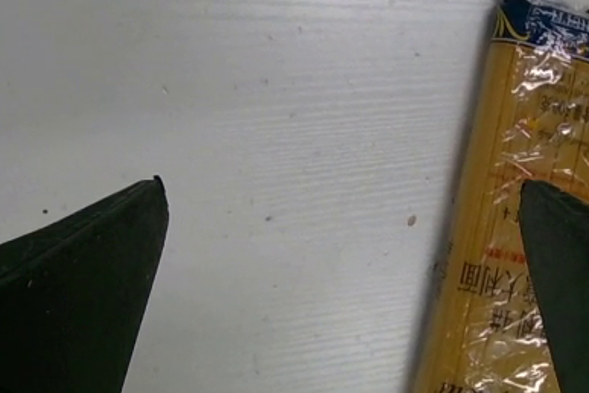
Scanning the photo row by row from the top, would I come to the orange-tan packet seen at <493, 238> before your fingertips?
no
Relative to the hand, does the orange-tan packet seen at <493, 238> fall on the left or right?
right
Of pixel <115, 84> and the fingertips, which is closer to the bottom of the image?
the fingertips
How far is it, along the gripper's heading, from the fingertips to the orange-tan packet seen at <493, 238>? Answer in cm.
around 5.7 centimeters
